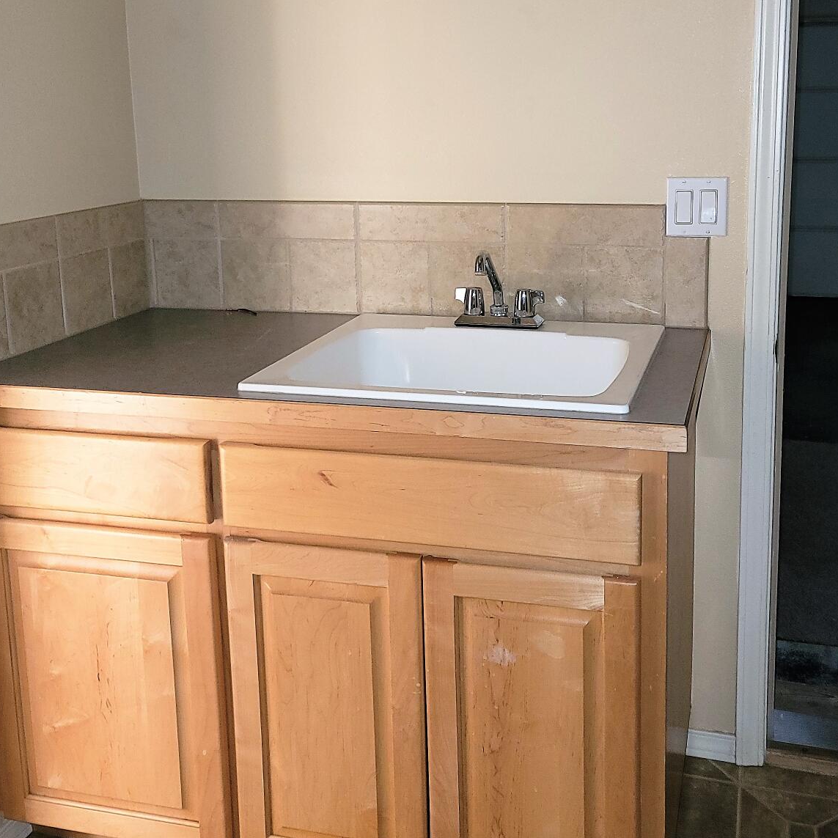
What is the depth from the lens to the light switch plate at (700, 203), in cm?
204.1
